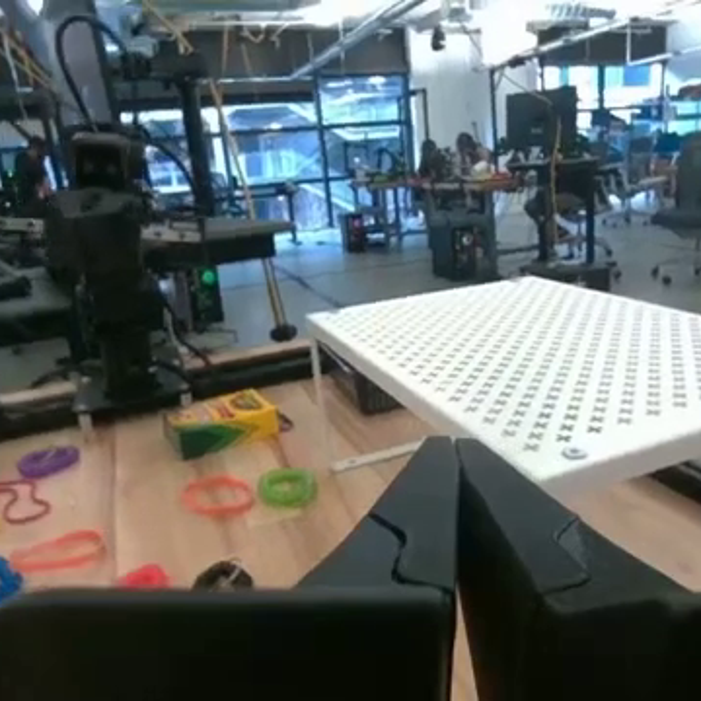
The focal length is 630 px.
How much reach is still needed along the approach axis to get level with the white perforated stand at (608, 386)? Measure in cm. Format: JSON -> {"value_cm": 18.9}
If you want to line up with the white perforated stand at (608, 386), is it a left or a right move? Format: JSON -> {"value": "right"}
